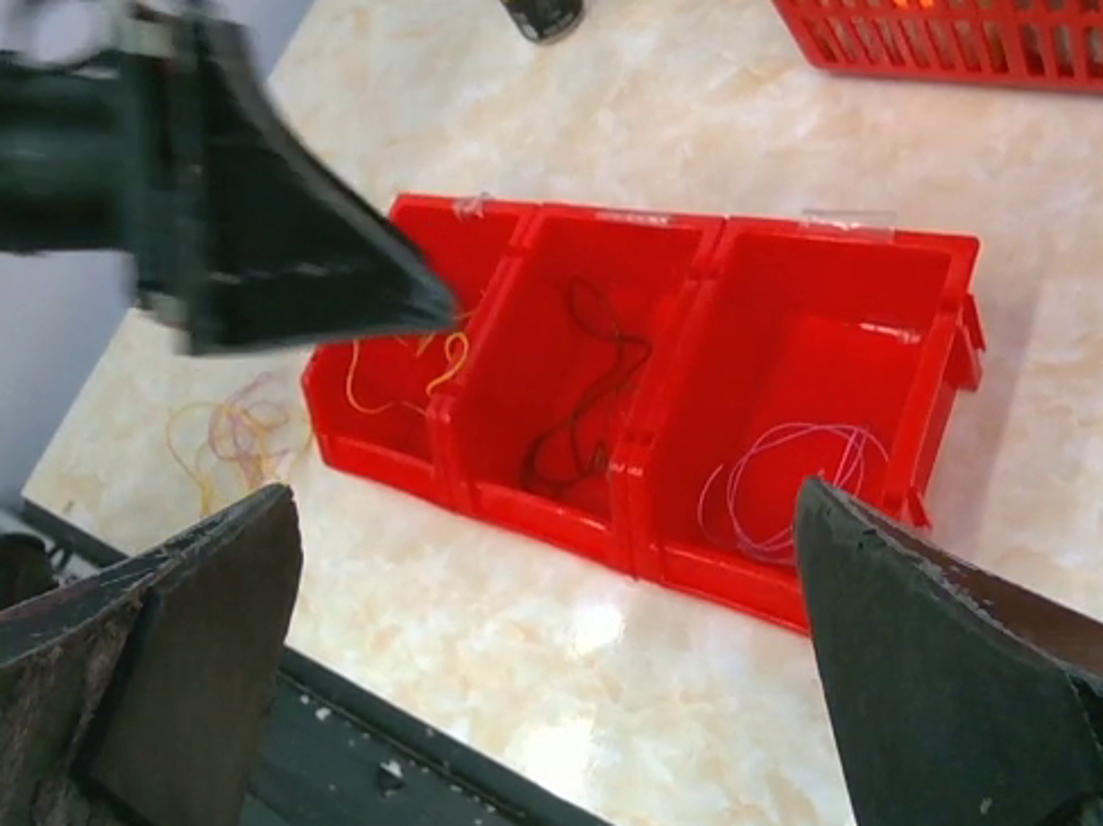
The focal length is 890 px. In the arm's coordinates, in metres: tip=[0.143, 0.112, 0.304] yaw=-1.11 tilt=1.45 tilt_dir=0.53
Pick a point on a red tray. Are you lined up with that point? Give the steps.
Red tray: pixel (719, 331)
Where the gripper would land if lowered vertically: (884, 759)
Error right in the image ≈ -0.031 m
Error up in the image ≈ 0.186 m
Image right, in the arm's axes = (cos(yaw), sin(yaw)) = (cos(-1.11), sin(-1.11)) = (0.445, -0.896)
Image up, in the arm's axes = (-sin(yaw), cos(yaw)) = (0.896, 0.445)
Move = error right × image right + error up × image up = -0.031 × (0.445, -0.896) + 0.186 × (0.896, 0.445) = (0.153, 0.111) m
New position = tip + move = (0.143, 0.112) + (0.153, 0.111) = (0.296, 0.223) m
Distance to move = √(0.153² + 0.111²) = 0.189 m
Lined up (within 0.02 m)? 0.189 ≥ 0.02, so no
